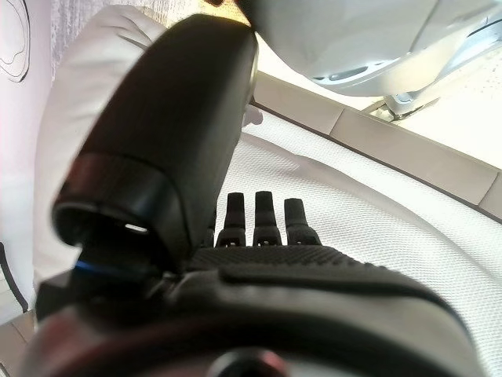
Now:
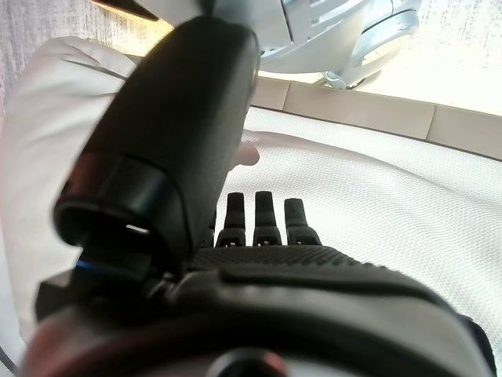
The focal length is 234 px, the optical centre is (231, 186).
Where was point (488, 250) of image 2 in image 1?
out of view
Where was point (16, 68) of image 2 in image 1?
[69, 22]
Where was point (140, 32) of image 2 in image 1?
[197, 10]
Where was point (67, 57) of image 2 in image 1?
[122, 32]
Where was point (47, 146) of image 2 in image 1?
[88, 123]
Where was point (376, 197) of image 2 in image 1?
[410, 262]
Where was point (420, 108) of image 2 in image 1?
[481, 171]
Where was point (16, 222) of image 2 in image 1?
[46, 187]
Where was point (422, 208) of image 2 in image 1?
[456, 286]
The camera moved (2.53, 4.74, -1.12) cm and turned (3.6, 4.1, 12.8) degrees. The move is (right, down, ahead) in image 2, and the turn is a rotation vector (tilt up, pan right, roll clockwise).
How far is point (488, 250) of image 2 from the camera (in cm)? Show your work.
Same point in image 1: out of view, so can't triangulate
Depth: about 26.2 cm
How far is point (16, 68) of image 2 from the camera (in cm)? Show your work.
Same point in image 1: (69, 22)
Lens distortion: small
Without the rotation = (69, 22) rotated by (-3.6, -4.1, -12.8) degrees = (17, 76)
Disparity in y = 76 - 68 = 8 px, too small to triangulate
Depth: about 120.4 cm
